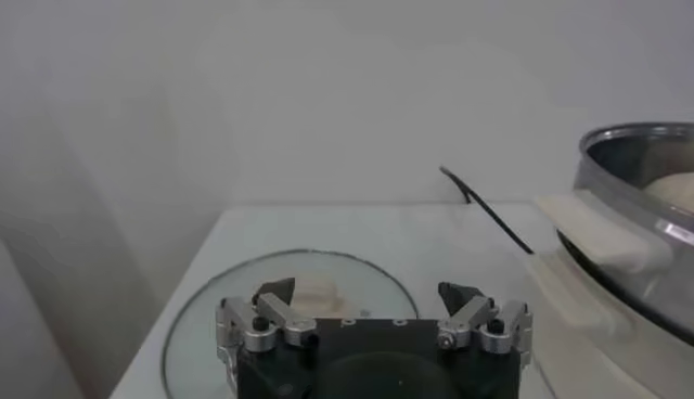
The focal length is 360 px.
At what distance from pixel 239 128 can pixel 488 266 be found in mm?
439

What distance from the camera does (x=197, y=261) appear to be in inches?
19.55

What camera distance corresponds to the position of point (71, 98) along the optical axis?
54.4 centimetres

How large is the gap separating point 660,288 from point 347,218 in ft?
1.426

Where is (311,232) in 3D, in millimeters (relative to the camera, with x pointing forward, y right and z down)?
(568, -59, 50)

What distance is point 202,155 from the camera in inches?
23.56

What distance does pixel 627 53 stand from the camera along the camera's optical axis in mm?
544

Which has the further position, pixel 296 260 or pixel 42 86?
pixel 42 86

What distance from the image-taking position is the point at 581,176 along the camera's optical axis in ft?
0.938

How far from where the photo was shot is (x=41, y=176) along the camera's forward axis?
597 millimetres

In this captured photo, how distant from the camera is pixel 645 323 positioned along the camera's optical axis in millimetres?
227

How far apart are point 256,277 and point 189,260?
0.295m

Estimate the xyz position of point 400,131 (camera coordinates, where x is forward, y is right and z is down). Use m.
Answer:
(0.595, 0.086, -0.115)

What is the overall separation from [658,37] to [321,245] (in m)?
0.596

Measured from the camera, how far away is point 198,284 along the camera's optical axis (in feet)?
1.493

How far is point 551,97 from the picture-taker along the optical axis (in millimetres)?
576

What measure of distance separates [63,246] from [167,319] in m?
0.422

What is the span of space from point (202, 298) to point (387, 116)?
0.382 metres

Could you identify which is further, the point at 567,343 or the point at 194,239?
the point at 194,239

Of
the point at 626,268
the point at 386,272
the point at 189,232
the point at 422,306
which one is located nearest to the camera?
the point at 626,268

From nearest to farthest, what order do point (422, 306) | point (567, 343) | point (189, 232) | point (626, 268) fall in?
point (626, 268)
point (567, 343)
point (422, 306)
point (189, 232)

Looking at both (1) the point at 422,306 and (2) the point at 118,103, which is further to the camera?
(2) the point at 118,103

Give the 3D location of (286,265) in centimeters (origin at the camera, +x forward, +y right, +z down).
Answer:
(48.7, -8.5, 8.7)
